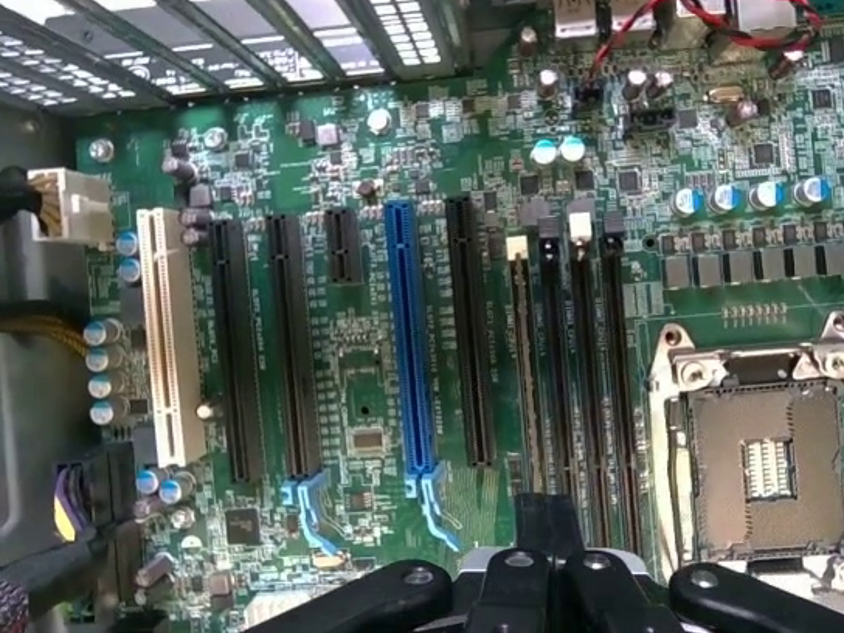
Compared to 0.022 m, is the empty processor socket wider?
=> yep
